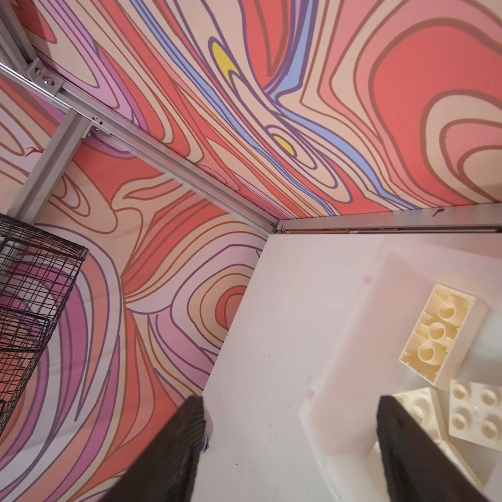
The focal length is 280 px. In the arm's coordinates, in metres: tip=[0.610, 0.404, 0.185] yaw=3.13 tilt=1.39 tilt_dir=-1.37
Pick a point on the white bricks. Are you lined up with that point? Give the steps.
White bricks: at (441, 333)
Spot straight below the gripper: (498, 486)
Offset right in the picture: about 0.010 m (as if seen from straight overhead; perspective puts the point's pixel left of the landing spot)
Offset up in the picture: about 0.083 m
Picture right, in the arm's axes = (cos(yaw), sin(yaw)) = (cos(3.13), sin(3.13)) = (-1.000, 0.012)
Picture up, in the arm's axes = (-sin(yaw), cos(yaw)) = (-0.012, -1.000)
Move = offset right * picture right + offset up * picture up = 0.010 * (-1.000, 0.012) + 0.083 * (-0.012, -1.000) = (-0.011, -0.083) m
New position = tip + move = (0.610, 0.404) + (-0.011, -0.083) = (0.599, 0.321) m
Length of the move = sqrt((-0.011)^2 + (-0.083)^2) = 0.084 m
Lined up (within 0.02 m)? 0.084 >= 0.02, so no
